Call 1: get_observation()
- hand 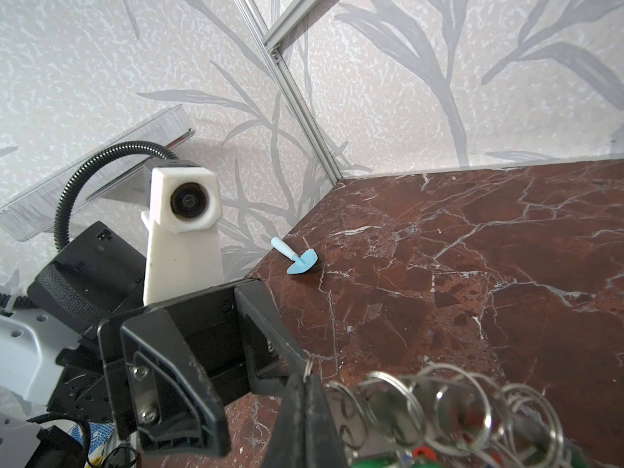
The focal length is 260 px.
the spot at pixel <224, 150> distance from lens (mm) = 684
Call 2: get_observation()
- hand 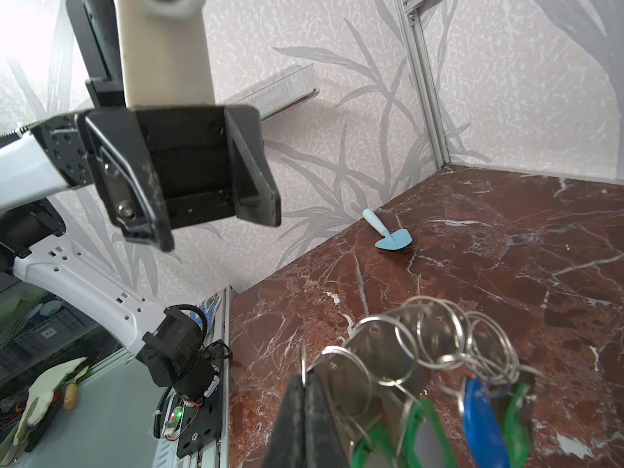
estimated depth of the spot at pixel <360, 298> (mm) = 490
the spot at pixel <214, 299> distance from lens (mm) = 718
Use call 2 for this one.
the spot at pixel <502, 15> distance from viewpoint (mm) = 512
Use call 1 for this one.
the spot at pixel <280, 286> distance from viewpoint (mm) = 548
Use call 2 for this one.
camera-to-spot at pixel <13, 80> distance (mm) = 506
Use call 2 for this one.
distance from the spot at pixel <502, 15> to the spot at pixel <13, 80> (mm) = 961
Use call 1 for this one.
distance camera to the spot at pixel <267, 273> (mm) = 617
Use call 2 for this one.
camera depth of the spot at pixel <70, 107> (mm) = 545
